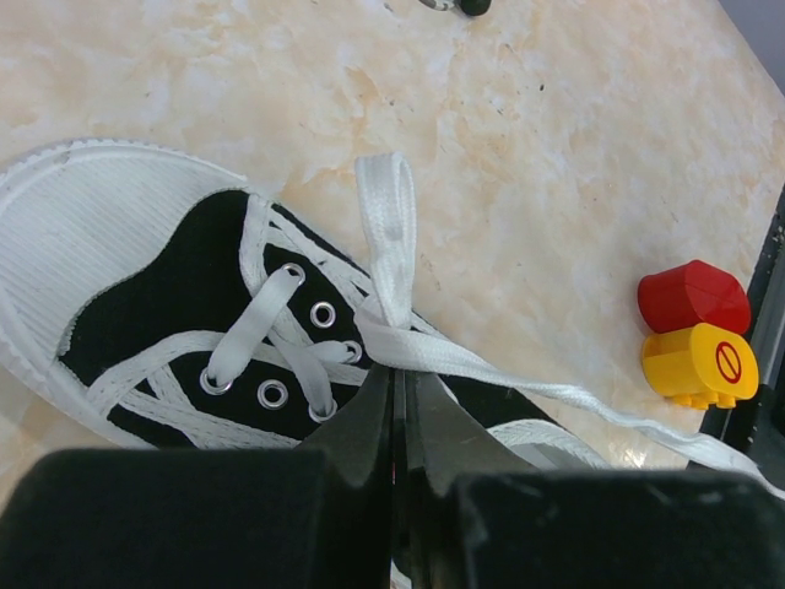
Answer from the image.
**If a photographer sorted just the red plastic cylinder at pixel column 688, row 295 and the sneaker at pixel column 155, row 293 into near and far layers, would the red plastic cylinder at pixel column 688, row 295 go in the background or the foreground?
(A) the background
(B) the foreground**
(A)

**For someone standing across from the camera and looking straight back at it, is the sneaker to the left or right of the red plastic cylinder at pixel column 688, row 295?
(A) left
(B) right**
(B)

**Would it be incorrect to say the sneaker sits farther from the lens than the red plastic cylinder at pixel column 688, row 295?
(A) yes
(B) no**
(A)

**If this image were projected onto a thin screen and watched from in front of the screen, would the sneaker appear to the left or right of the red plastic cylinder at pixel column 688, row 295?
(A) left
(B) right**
(A)

